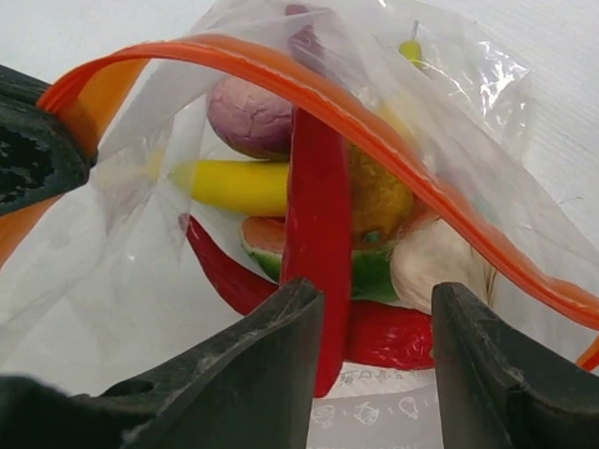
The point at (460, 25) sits 11.9 inches from the camera.
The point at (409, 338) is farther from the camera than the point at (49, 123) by 4.9 inches.
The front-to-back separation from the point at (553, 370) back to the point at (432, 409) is 7.7 inches.
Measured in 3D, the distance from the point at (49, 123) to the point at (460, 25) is 10.2 inches.
